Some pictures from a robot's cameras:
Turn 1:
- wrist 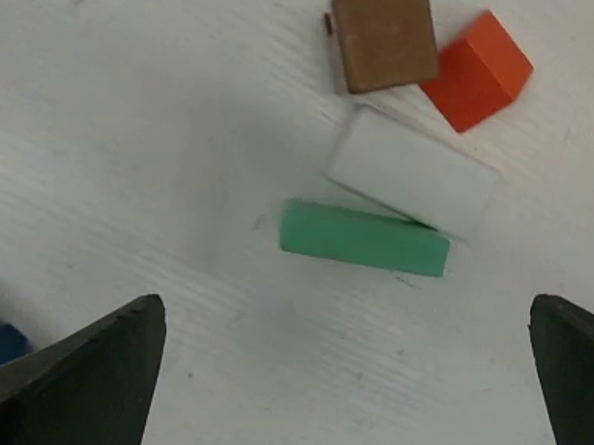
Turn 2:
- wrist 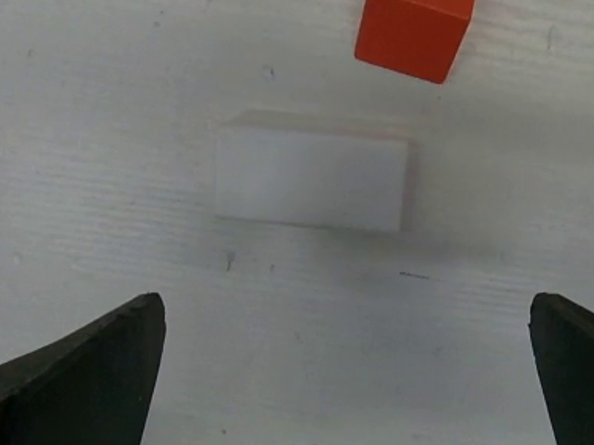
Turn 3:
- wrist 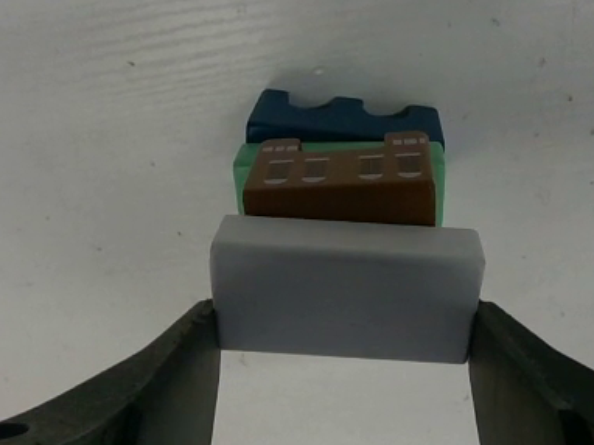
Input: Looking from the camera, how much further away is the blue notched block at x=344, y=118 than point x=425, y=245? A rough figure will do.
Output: 0.05 metres
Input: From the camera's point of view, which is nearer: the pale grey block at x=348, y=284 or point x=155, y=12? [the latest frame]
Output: the pale grey block at x=348, y=284
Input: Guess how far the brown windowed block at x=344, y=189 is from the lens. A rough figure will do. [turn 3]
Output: 0.14 metres
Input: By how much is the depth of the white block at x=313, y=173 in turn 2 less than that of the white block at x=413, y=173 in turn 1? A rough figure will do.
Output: 0.04 metres
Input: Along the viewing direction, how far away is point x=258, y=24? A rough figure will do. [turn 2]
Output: 0.19 metres
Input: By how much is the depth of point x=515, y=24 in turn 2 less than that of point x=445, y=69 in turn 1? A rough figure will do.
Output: 0.04 metres
